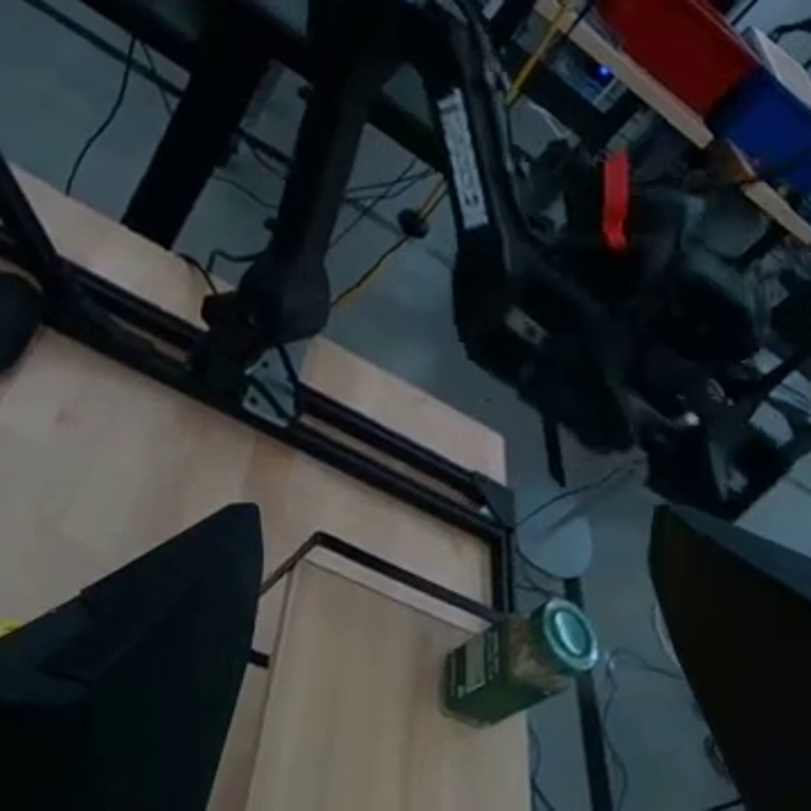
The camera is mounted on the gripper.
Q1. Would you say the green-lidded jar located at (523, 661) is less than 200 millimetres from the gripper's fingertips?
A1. no

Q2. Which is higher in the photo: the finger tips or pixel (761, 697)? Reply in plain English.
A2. The finger tips are higher in the photo.

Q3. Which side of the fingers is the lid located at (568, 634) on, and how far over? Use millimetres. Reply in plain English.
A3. The horizontal offset in the image from the tool tip to the lid located at (568, 634) is 96 millimetres right.

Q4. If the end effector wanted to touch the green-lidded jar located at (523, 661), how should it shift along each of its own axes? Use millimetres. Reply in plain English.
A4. In the gripper's frame, the offset from the fingertips to the green-lidded jar located at (523, 661) is 69 millimetres right, 237 millimetres down and 259 millimetres forward.

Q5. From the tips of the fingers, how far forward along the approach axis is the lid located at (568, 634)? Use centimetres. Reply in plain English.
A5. Depth-wise, along the approach, the lid located at (568, 634) lies in front of the fingers by 26.3 centimetres.

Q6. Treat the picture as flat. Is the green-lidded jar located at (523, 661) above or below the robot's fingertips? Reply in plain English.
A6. In the picture, the green-lidded jar located at (523, 661) is below the robot's fingertips.

